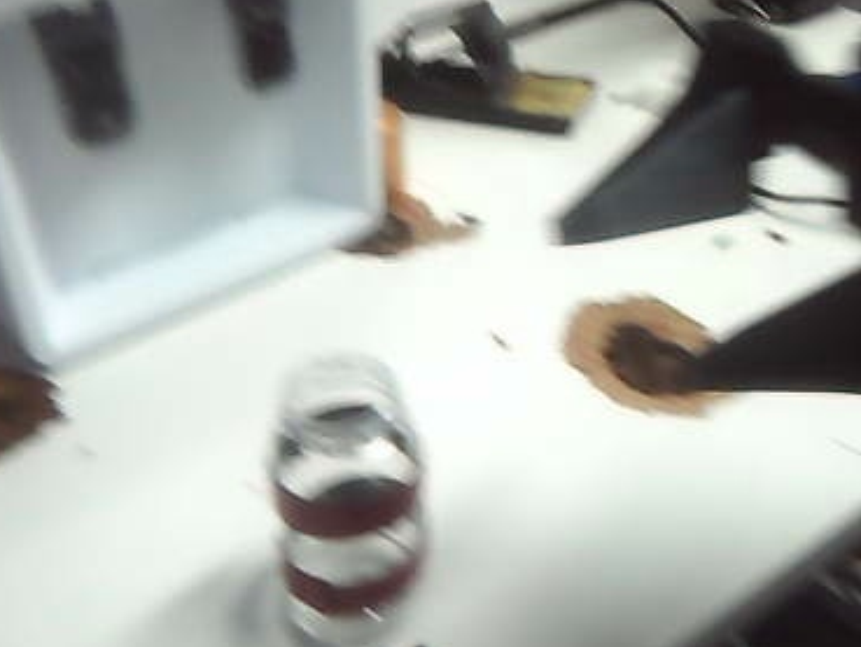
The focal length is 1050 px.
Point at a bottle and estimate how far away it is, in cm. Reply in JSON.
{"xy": [344, 470], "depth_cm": 40.4}
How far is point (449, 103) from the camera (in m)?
0.85
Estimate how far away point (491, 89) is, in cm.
85.1
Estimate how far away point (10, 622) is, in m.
0.50
